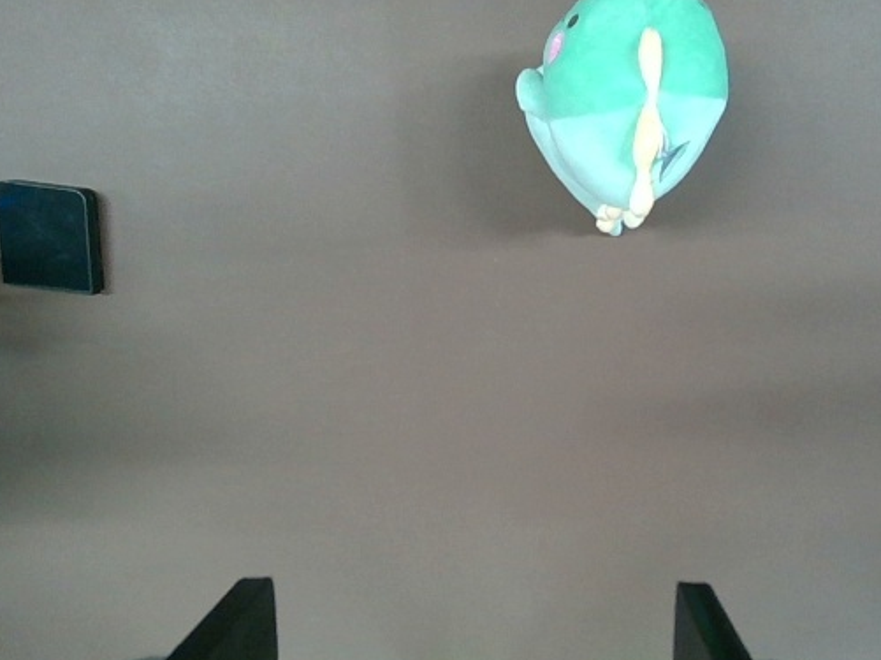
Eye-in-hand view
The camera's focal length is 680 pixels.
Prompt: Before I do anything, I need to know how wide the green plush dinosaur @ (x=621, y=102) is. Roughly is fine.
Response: ~11 centimetres

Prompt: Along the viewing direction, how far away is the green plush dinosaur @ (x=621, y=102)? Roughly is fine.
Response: ~35 centimetres

